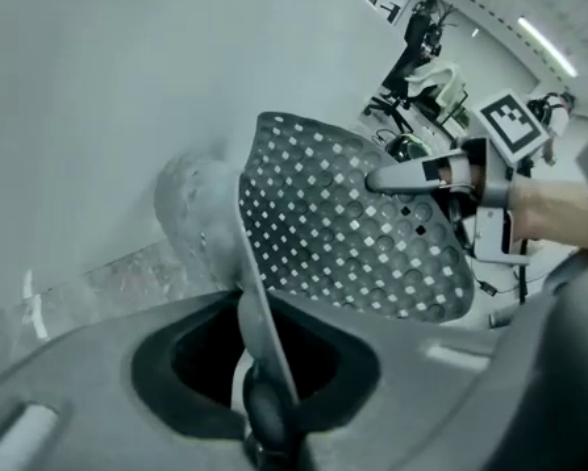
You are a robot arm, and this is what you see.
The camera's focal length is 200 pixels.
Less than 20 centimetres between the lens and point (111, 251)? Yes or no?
no
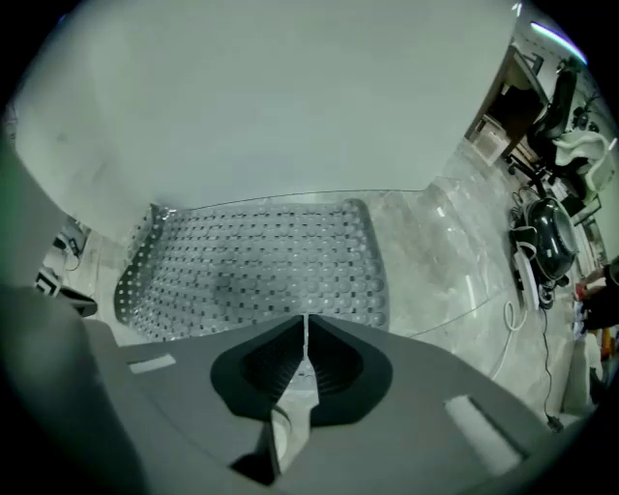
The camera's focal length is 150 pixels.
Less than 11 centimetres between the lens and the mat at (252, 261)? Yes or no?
no
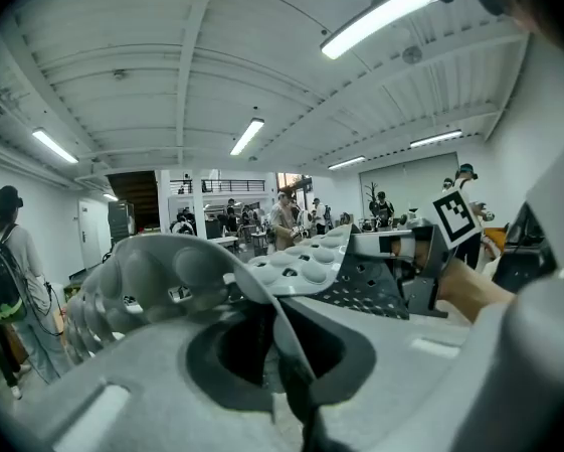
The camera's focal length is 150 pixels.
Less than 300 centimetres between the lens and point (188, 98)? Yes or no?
yes
